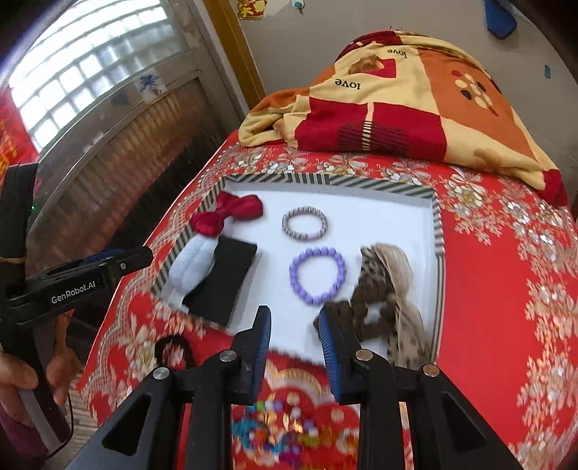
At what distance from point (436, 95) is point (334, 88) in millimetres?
215

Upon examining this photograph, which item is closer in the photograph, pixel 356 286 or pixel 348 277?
pixel 356 286

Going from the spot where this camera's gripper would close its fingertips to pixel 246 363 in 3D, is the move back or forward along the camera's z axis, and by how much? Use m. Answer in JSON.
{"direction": "back", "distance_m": 0.055}

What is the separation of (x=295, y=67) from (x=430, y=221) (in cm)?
68.8

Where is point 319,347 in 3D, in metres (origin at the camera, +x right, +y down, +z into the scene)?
(0.028, 0.089, 0.203)

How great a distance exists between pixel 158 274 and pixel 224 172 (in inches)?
10.22

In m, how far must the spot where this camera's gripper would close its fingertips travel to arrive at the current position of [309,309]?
0.102

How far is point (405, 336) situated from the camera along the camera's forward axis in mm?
161

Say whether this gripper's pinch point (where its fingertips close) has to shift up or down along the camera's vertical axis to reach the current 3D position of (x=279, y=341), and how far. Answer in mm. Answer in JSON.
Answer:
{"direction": "down", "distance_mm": 51}

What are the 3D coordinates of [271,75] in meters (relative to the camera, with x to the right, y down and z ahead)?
(-0.068, -0.643, 0.598)

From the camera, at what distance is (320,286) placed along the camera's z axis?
0.782 ft

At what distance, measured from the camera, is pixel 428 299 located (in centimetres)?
19.7

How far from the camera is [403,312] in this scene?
6.76 inches

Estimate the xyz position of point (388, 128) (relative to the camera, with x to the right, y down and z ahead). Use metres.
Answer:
(0.162, -0.211, 0.300)

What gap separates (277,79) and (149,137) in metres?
0.495

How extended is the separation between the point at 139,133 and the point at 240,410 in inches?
22.78

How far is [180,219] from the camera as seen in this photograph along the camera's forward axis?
14.84 inches

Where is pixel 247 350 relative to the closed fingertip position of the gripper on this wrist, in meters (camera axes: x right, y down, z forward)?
(-0.019, 0.001, -0.047)

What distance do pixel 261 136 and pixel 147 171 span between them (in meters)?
0.294

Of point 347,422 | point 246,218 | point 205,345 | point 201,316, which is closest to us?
point 347,422

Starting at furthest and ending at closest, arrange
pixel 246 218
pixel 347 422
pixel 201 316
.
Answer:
pixel 246 218 → pixel 201 316 → pixel 347 422

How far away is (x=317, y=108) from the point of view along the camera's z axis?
37.0 cm

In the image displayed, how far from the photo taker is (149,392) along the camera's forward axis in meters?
0.051

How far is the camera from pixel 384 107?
1.030 feet

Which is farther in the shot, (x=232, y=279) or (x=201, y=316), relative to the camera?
(x=232, y=279)

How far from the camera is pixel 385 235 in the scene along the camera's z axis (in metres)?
0.251

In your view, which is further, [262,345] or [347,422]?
[347,422]
